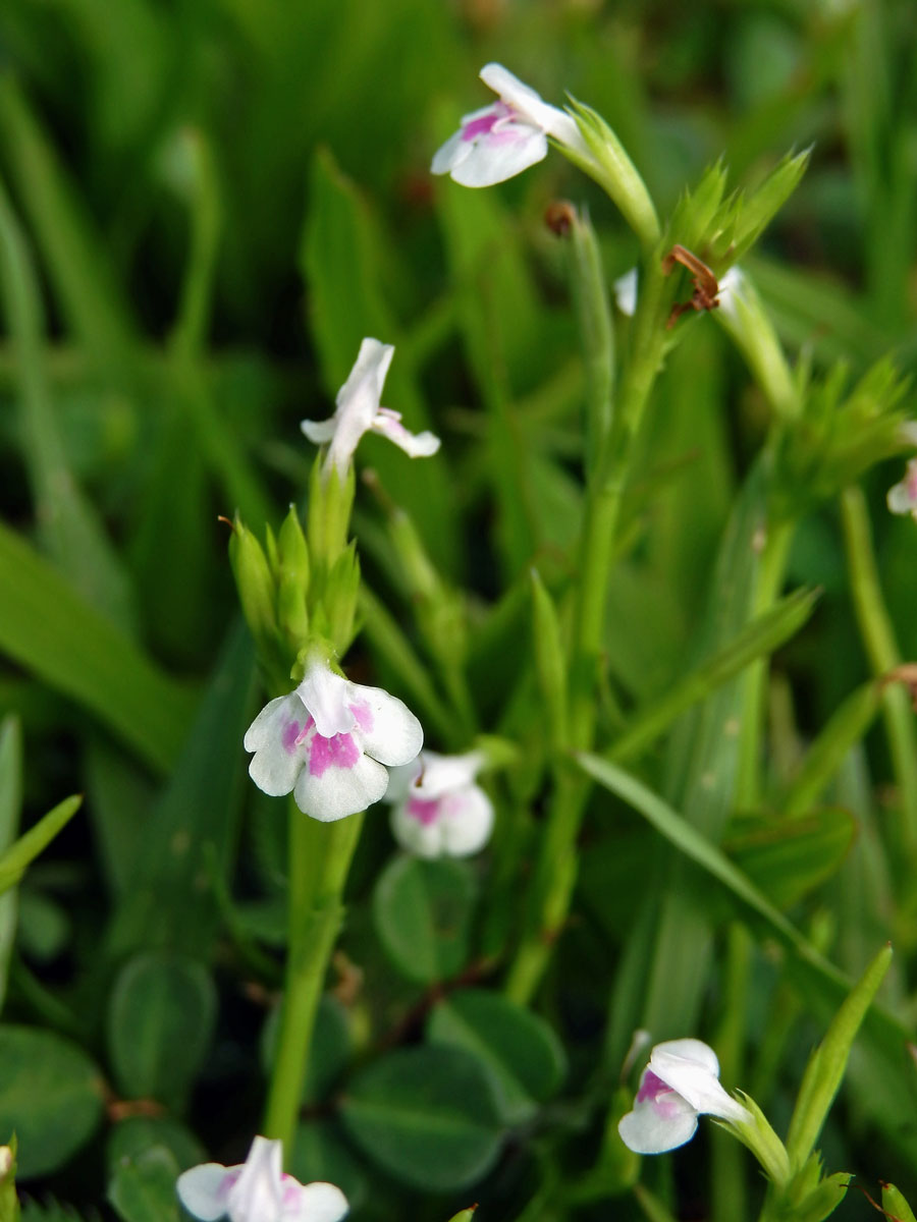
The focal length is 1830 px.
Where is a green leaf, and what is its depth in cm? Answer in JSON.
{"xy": [192, 820], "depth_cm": 14.9}
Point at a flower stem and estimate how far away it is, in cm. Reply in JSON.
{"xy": [585, 658], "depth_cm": 13.4}
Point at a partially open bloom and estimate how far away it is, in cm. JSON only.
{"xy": [330, 743], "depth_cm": 10.8}
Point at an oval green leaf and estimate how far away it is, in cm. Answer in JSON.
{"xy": [160, 1025], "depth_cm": 14.2}
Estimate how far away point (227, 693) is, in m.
0.150
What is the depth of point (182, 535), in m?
0.185
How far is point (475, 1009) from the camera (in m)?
0.144
